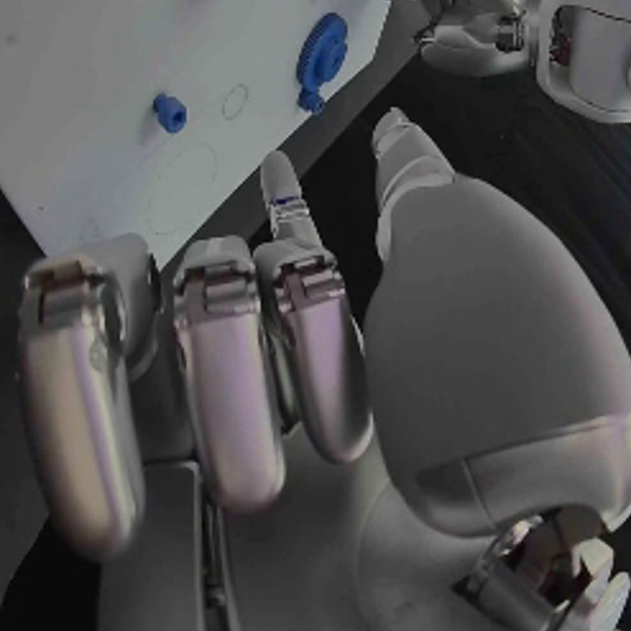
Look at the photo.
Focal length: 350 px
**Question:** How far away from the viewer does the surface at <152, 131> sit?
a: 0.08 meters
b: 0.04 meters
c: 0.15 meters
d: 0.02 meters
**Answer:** c: 0.15 meters

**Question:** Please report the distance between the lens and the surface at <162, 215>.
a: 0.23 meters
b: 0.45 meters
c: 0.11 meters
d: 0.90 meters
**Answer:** a: 0.23 meters

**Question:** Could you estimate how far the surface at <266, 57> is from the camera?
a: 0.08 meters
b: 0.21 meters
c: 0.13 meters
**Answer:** b: 0.21 meters

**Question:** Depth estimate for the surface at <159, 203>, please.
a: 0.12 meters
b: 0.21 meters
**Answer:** b: 0.21 meters

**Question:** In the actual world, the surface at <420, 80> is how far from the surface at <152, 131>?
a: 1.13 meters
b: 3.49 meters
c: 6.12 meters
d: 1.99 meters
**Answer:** a: 1.13 meters

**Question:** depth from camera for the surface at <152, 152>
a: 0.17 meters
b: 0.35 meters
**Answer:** a: 0.17 meters

